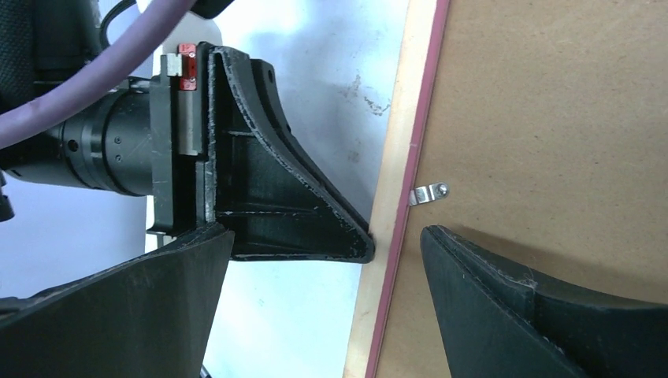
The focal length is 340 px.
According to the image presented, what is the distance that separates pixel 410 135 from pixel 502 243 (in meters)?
0.062

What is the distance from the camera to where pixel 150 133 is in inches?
6.24

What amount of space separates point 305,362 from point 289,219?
140 mm

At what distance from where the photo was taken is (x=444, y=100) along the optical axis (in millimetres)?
161

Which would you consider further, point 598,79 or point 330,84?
point 330,84

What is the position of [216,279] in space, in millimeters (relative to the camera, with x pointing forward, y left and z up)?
(134, 45, -36)

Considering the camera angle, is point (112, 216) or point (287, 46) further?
point (112, 216)

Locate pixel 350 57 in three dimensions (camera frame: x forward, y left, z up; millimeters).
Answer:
(202, -11, 78)

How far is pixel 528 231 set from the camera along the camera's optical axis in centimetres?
14.0

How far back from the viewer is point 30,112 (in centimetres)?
9.6

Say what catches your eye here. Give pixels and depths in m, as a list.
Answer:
- backing board (551, 118): 0.133 m
- small metal clip (430, 193): 0.163 m

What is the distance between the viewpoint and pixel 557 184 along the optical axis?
0.435ft

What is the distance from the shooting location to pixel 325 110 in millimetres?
219

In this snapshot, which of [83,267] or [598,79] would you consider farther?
[83,267]

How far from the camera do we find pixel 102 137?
0.531 feet

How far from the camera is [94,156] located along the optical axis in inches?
6.47

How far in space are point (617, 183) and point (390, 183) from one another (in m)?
0.086

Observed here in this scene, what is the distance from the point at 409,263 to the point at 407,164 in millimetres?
51
